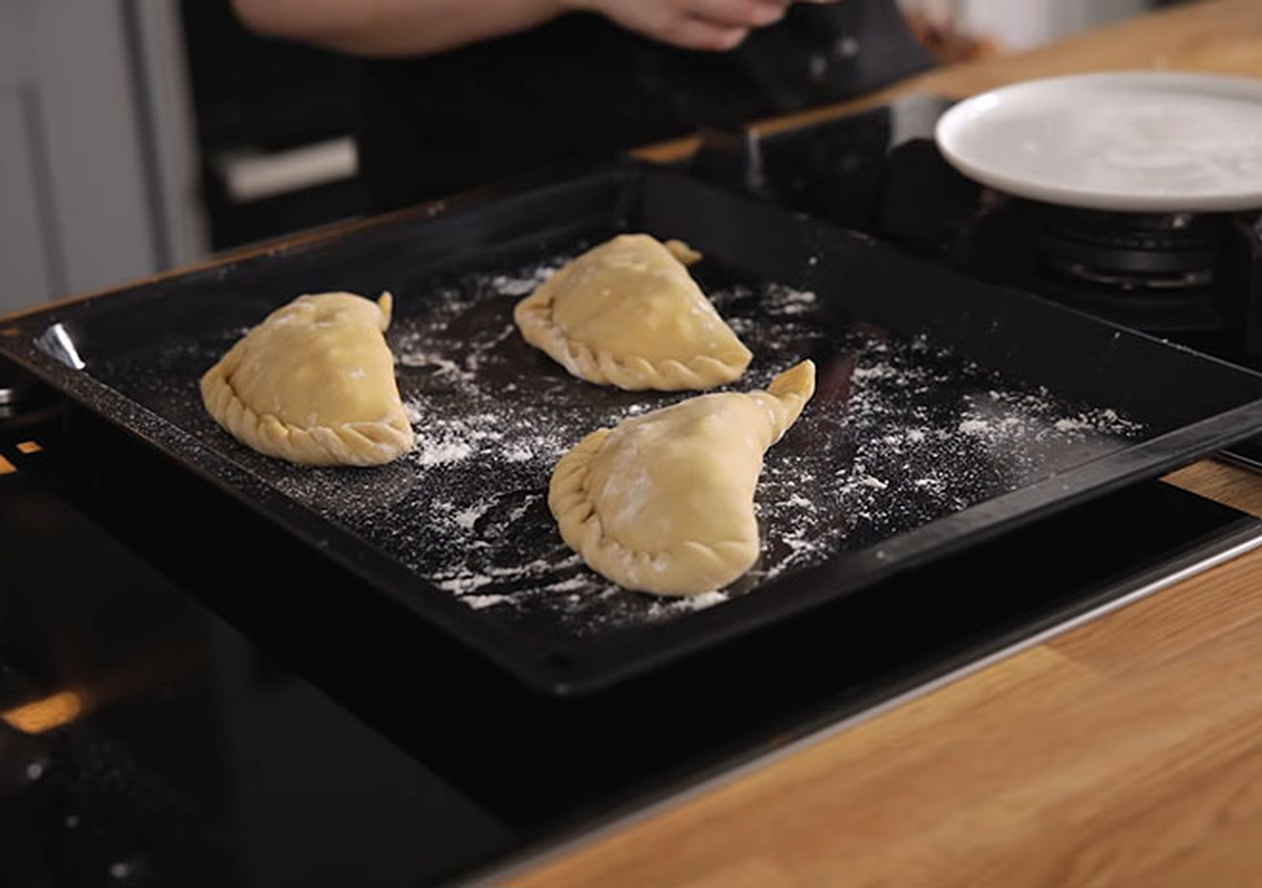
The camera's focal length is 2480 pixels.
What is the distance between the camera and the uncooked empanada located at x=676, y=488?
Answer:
1.12 m
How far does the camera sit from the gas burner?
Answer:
1.34 m
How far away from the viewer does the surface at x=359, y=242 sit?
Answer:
1.42 m
